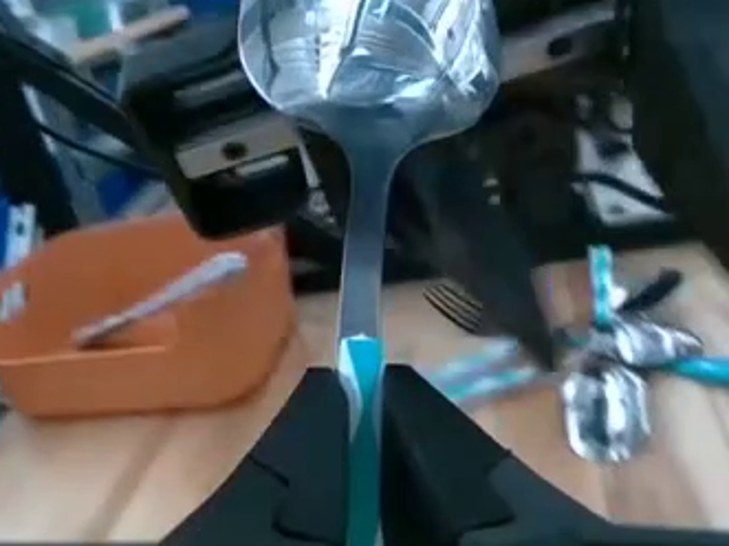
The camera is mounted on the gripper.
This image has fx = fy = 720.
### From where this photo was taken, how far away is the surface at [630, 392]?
13.2 inches.

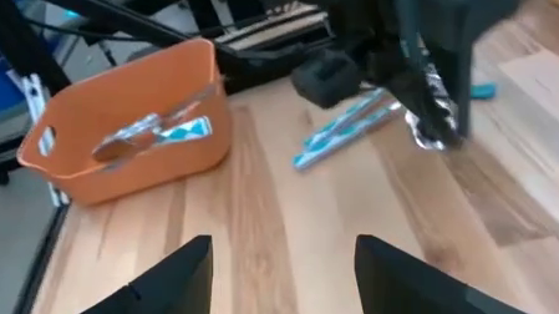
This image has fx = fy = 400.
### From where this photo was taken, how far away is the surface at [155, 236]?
13.8 inches.

